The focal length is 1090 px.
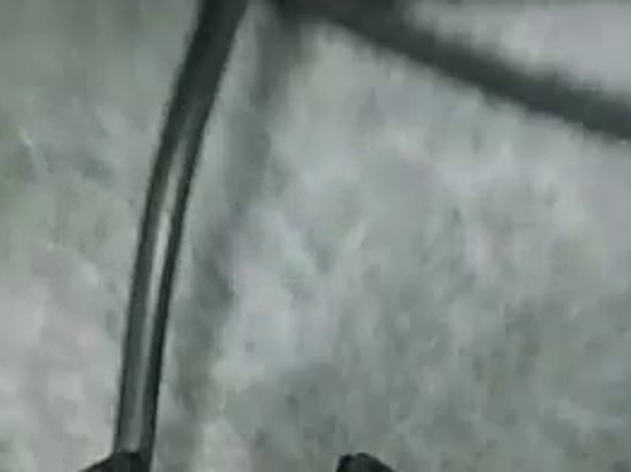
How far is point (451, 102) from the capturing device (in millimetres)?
150

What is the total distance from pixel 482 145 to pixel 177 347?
0.049 m

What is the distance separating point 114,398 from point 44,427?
11mm

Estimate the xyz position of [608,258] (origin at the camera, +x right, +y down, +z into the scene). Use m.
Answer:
(0.038, 0.003, 0.150)

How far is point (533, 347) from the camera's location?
0.150m

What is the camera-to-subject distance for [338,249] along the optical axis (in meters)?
0.150

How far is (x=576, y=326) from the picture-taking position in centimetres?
15.0

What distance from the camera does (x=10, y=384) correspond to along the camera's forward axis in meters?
0.149

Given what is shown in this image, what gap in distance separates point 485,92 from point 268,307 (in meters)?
0.041

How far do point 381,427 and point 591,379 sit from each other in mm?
28

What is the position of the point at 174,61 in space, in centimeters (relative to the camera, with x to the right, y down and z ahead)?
(-1.9, -2.4, 15.0)

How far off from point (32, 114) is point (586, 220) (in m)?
0.076

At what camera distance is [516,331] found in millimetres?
150

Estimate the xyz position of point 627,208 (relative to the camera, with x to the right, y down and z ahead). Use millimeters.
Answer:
(41, -3, 150)

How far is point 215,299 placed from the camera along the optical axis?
14.9cm

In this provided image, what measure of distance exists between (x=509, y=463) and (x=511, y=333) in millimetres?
18

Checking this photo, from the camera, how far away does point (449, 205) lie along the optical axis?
0.491 ft

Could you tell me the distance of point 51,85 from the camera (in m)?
0.149
